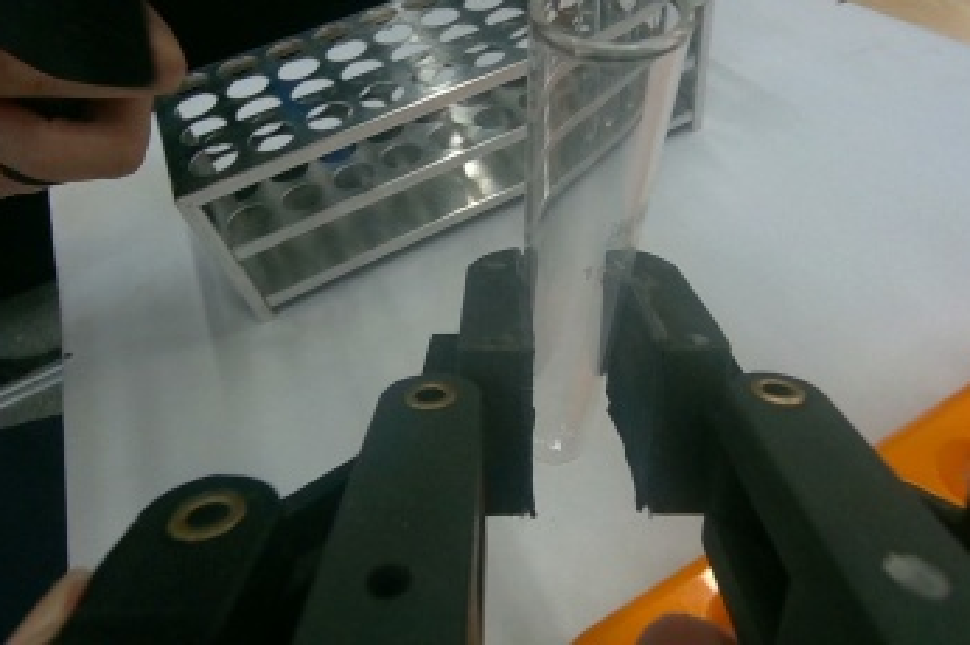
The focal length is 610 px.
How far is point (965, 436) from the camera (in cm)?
14.8
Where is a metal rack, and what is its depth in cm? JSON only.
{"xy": [343, 133], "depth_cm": 23.5}
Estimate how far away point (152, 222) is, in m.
0.334
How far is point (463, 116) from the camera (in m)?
0.279
